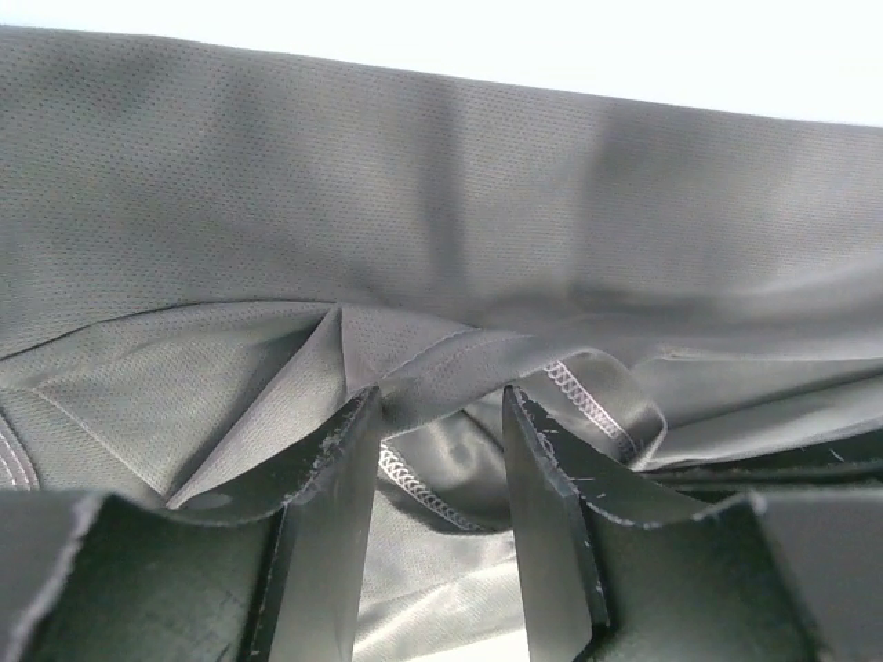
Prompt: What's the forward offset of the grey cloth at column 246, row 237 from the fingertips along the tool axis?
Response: Close to 2.9 centimetres.

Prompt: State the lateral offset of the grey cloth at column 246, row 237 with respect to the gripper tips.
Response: Probably 5.1 centimetres left.

